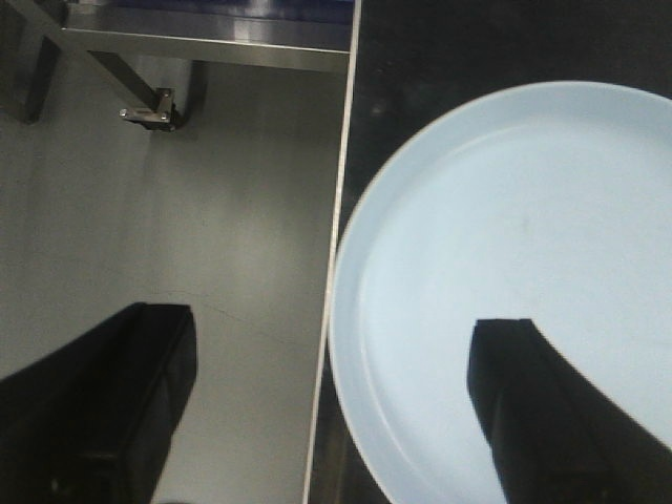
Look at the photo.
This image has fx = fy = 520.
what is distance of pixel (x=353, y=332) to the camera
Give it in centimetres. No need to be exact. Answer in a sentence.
Pixel (x=353, y=332) sits 20 cm from the camera.
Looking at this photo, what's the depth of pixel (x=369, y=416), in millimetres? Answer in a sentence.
The range from the camera to pixel (x=369, y=416) is 192 mm.
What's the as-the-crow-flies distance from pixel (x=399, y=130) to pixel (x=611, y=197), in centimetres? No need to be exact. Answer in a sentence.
In the real scene, pixel (x=399, y=130) and pixel (x=611, y=197) are separated by 9 cm, point to point.
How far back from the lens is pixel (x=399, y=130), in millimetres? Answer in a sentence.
In this image, the depth of pixel (x=399, y=130) is roughly 221 mm.
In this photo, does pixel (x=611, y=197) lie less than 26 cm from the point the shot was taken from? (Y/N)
Y.
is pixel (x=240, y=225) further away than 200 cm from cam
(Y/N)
N.
